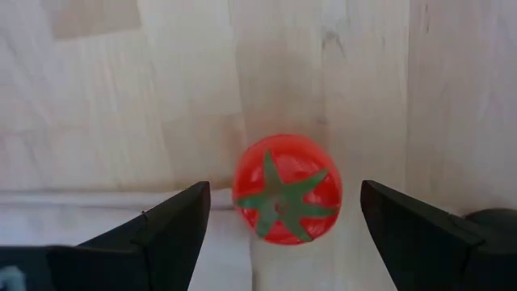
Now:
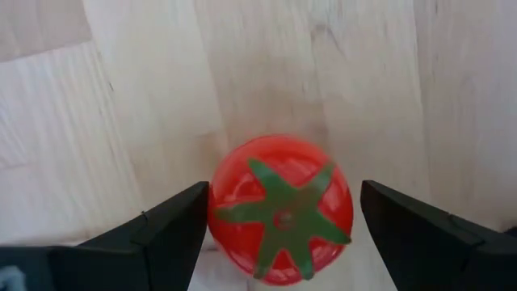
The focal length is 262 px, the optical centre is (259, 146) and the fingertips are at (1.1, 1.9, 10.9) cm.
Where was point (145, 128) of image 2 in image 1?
[177, 106]
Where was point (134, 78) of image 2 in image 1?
[172, 63]
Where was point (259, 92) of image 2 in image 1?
[275, 85]
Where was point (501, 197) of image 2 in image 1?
[462, 188]
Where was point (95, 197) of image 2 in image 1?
[131, 159]
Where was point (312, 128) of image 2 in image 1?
[316, 120]
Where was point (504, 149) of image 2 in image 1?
[469, 151]
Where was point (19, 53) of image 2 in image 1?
[81, 34]
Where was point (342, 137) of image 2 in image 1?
[340, 129]
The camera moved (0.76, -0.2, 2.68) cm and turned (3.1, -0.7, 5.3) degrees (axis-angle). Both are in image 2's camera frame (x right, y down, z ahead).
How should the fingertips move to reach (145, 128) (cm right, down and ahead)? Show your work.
Match in image 1: (177, 106)
Lens distortion: small
Without the rotation = (177, 106) rotated by (-3.1, 0.7, -5.3) degrees = (178, 128)
Disparity in x = 178 - 145 = 33 px
Pixels from centre = 178 - 259 = -81 px
Depth = (focal length * move right - pixels from centre * move ahead) / disparity = (262 * 0.76 - (-81) * 2.68) / 33 = (199.12 - (-217.08)) / 33 = 416.2 / 33 = 12.6 cm
Right of the camera = (x - centre x) * depth / focal length = (145 - 259) * 12.6 / 262 = -5.5 cm
Down from the camera = (y - centre y) * depth / focal length = (128 - 146) * 12.6 / 262 = -0.9 cm
From the fingertips = (right, down, depth) - fingertips = (-5.5, -0.9, 12.6) - (1.1, 1.9, 10.9) = (-6.6, -2.8, 1.7) cm
If I closed now, would that point be between the fingertips? no
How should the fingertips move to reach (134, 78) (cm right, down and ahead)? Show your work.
Match in image 1: (172, 63)
Lens distortion: small
Without the rotation = (172, 63) rotated by (-3.1, 0.7, -5.3) degrees = (170, 87)
Disparity in x = 170 - 134 = 36 px
Pixels from centre = 170 - 259 = -89 px
Depth = (focal length * move right - pixels from centre * move ahead) / disparity = (262 * 0.76 - (-89) * 2.68) / 36 = (199.12 - (-238.52)) / 36 = 437.64 / 36 = 12.2 cm
Right of the camera = (x - centre x) * depth / focal length = (134 - 259) * 12.2 / 262 = -5.8 cm
Down from the camera = (y - centre y) * depth / focal length = (78 - 146) * 12.2 / 262 = -3.2 cm
From the fingertips = (right, down, depth) - fingertips = (-5.8, -3.2, 12.2) - (1.1, 1.9, 10.9) = (-6.9, -5.1, 1.3) cm
If I closed now, would that point be between the fingertips? no
